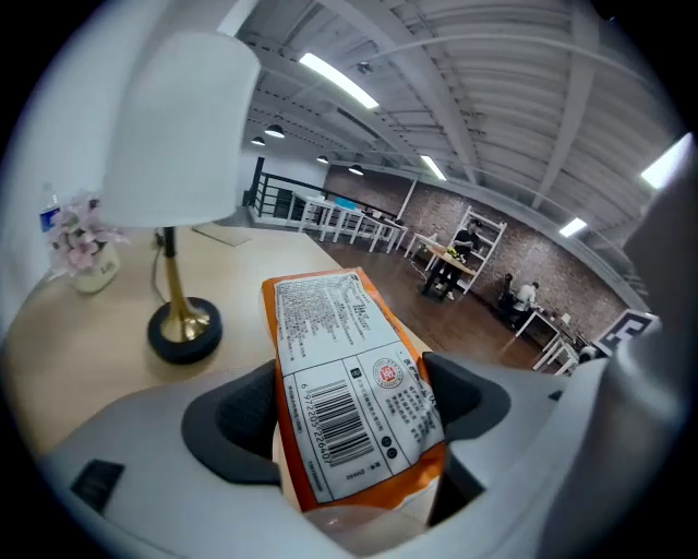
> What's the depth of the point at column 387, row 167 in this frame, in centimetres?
501.0 centimetres
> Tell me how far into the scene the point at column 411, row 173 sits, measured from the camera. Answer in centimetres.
464.1 centimetres
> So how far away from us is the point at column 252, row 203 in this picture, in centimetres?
324.1 centimetres
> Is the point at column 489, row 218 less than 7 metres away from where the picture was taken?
yes
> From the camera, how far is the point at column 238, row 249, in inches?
18.2 inches
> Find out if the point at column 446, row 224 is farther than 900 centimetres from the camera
no
